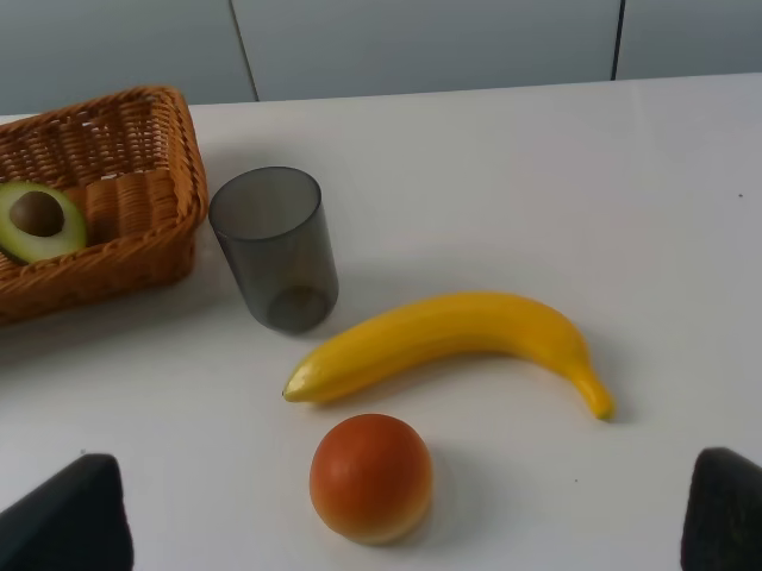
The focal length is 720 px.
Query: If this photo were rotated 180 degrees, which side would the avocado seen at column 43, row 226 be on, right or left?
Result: Right
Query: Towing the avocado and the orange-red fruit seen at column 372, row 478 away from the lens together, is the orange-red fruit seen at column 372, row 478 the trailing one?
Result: Yes
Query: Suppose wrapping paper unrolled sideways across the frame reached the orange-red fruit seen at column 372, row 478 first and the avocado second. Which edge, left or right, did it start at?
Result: Right
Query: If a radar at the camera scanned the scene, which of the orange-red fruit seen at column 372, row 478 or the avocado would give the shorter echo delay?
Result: The orange-red fruit
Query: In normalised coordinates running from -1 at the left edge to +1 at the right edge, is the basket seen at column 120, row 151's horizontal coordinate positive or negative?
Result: Negative
